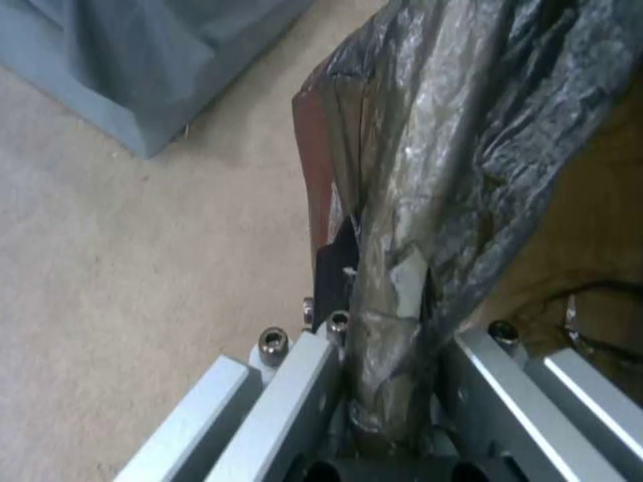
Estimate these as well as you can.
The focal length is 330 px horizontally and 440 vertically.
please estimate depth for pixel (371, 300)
89 millimeters.

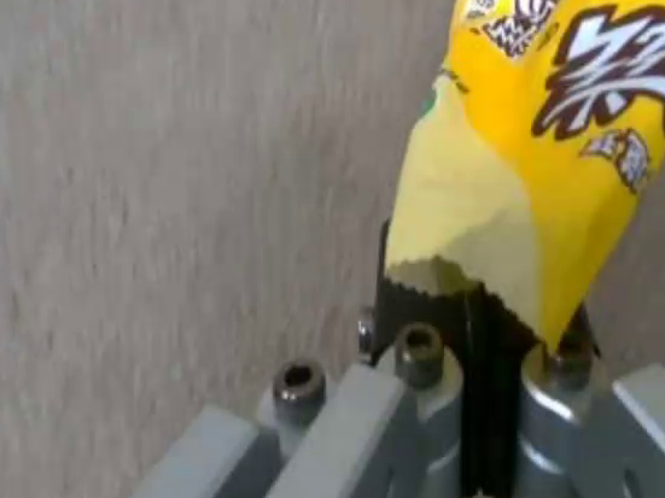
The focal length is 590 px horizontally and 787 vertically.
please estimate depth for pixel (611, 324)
153 millimeters.

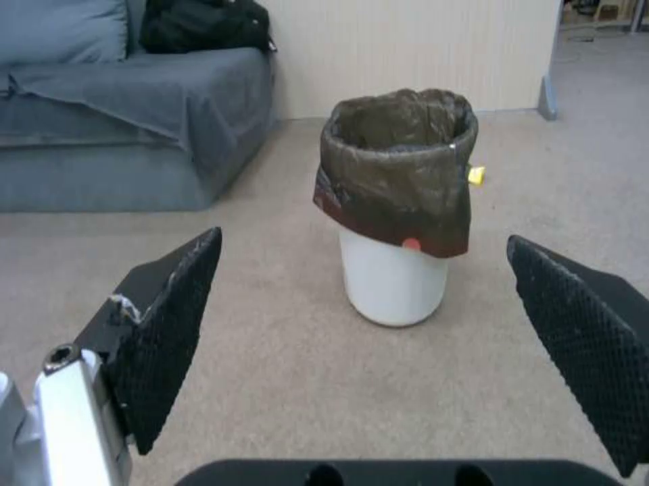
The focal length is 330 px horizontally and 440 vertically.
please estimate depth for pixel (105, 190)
1027 millimeters.

